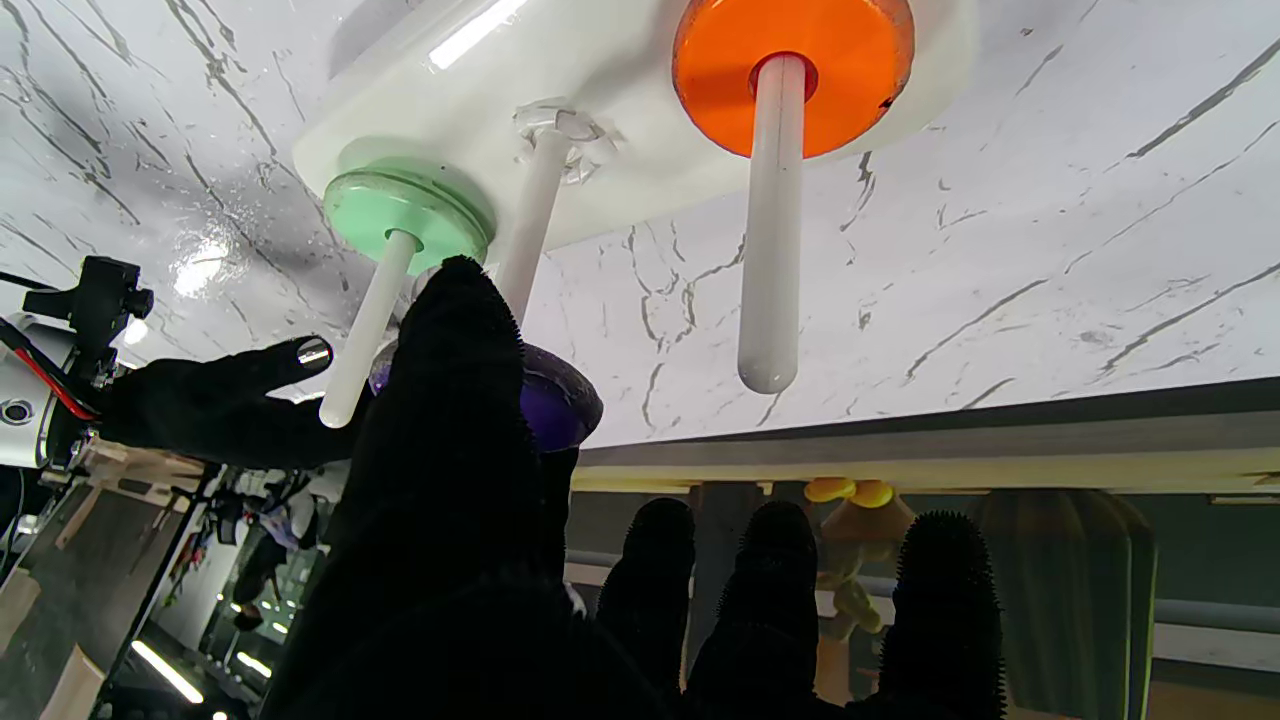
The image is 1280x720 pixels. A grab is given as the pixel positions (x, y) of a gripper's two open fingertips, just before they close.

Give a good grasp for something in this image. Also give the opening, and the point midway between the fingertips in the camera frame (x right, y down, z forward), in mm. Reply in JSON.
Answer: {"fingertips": [[491, 160], [597, 200]], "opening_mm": 32, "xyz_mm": [-22, -57, 160]}

